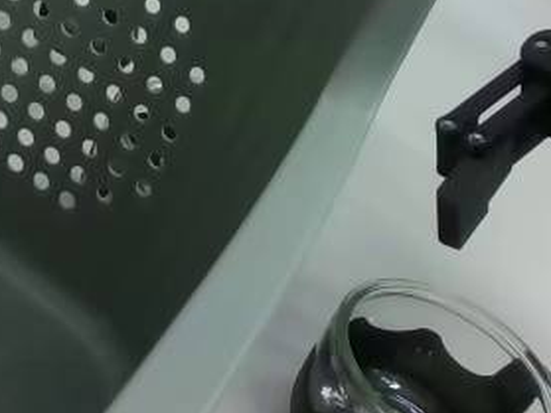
The distance between the camera and pixel x=237, y=253 comes out to 17.9 cm.
Depth-wise, of pixel x=368, y=246 and pixel x=528, y=354, the nearer is pixel x=528, y=354.
From the viewpoint of this photo, pixel x=42, y=208 is 36.8 cm away.
As the crow flies, pixel x=486, y=390 to pixel x=368, y=246 is 10.4 cm.
The distance between the camera and pixel x=486, y=390 comes out to 39.6 cm.
In this photo, of pixel x=415, y=218 and pixel x=129, y=238, the one closer to the camera is pixel x=129, y=238.
Taking depth into account, pixel x=415, y=218 and pixel x=42, y=208 are 19.7 cm apart.
Pixel x=237, y=253 lies at a distance from pixel x=129, y=238 of about 18.2 cm.
